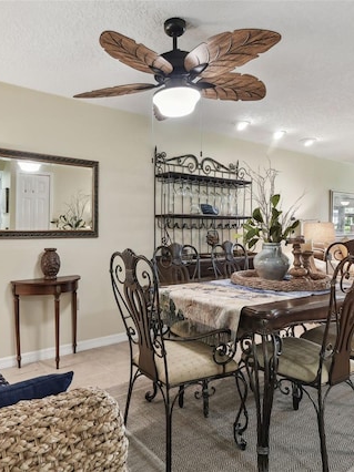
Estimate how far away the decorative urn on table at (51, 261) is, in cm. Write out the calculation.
Endpoints: (50, 247), (50, 279)
Actual size: about 29.5 cm
Size in pixels = 279 - 247 = 32 px
Focal length: about 350 px
Distance = focal length * actual size / size in pixels = 350 * 29.5 / 32 = 322.7 cm
